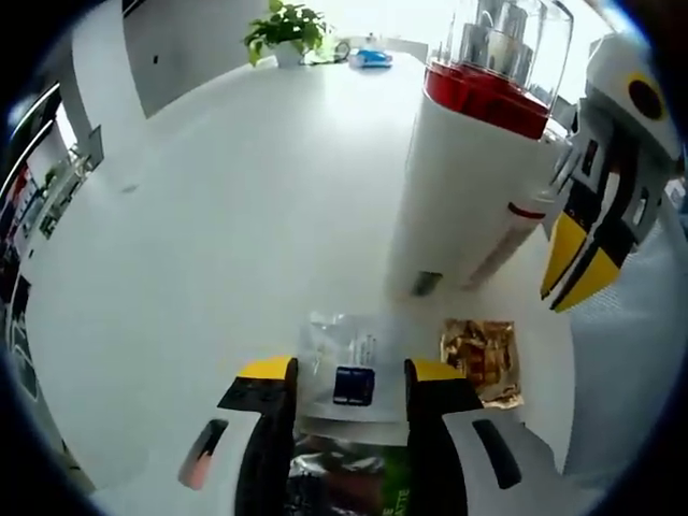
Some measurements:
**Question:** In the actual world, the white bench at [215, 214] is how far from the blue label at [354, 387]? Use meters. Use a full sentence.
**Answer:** The blue label at [354, 387] lies at a distance from the white bench at [215, 214] of about 0.187 m.

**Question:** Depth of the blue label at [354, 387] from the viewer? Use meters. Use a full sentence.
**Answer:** The camera depth at the blue label at [354, 387] is 0.111 m.

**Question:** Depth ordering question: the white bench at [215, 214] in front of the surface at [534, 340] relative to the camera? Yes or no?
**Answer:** No.

